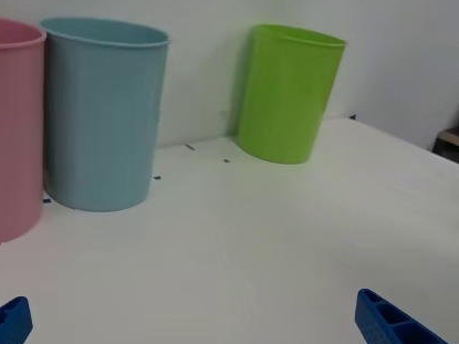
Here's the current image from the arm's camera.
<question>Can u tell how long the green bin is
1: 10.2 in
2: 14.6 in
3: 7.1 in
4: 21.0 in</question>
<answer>1</answer>
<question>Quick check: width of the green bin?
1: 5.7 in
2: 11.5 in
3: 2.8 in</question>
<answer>1</answer>
